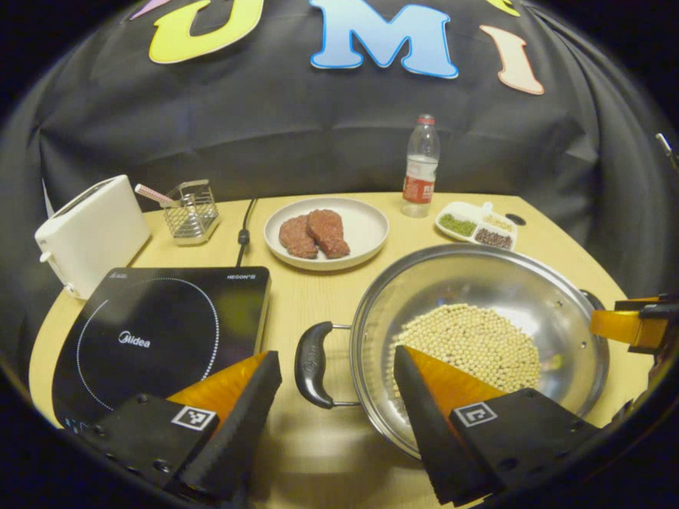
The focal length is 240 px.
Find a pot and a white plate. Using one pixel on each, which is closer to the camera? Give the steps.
Pot: at (515, 291), depth ≈ 23.1 cm
White plate: at (362, 233), depth ≈ 39.9 cm
Depths: 23.1 < 39.9
Closer: pot
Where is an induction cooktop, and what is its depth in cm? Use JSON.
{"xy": [163, 333], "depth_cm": 18.2}
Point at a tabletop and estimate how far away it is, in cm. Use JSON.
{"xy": [316, 306], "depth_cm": 28.8}
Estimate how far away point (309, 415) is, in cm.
17.2
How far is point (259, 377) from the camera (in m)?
0.109
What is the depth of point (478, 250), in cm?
24.7
